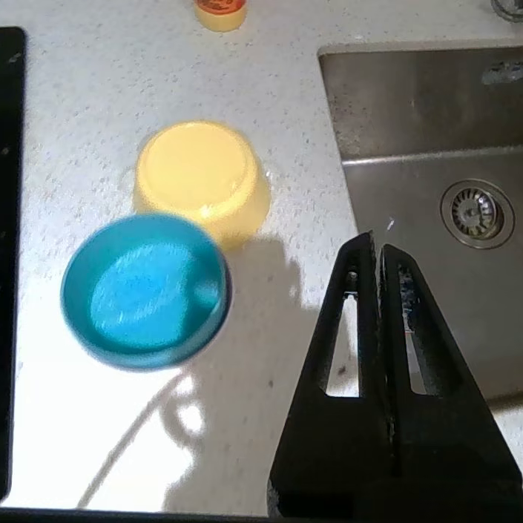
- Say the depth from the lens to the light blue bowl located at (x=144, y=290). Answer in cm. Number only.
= 38.1
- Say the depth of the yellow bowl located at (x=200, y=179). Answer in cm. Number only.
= 38.5
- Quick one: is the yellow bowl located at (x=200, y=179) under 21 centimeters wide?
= yes
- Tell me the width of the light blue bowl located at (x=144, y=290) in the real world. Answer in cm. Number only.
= 11.2
